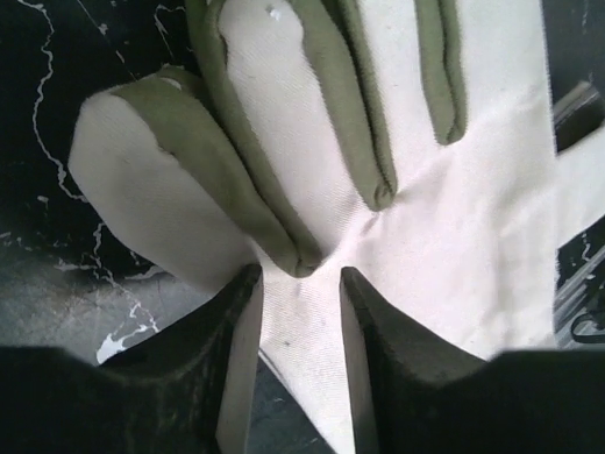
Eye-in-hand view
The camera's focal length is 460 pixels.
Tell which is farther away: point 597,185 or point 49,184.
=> point 597,185
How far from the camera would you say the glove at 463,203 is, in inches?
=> 6.8
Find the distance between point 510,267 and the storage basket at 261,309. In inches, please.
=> Not in frame.
